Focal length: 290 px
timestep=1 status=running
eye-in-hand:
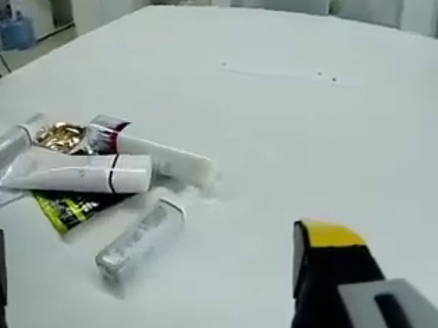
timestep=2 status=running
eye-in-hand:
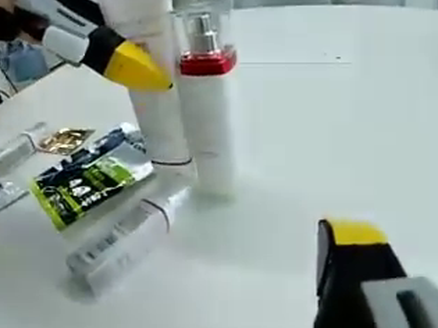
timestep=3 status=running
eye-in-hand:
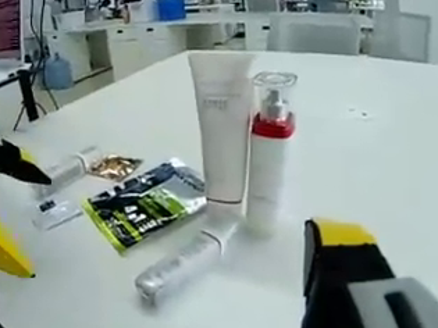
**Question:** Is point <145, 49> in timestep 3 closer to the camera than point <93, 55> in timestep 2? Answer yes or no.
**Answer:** No

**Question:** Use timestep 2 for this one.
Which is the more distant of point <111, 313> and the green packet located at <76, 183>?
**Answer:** The green packet located at <76, 183>

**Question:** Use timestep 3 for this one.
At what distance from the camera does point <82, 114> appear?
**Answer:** 625 mm

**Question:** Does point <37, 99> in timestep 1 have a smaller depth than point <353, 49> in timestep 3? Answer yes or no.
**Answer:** Yes

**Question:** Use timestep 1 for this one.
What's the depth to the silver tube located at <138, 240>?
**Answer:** 229 mm

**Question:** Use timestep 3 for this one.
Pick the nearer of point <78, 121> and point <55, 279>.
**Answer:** Point <55, 279>

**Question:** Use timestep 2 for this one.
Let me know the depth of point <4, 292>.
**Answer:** 182 mm

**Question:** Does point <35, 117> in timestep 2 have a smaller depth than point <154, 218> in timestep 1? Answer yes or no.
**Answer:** No

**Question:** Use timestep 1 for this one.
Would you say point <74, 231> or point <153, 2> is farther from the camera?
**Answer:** Point <153, 2>

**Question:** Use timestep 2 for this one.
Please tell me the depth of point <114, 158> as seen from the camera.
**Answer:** 324 mm

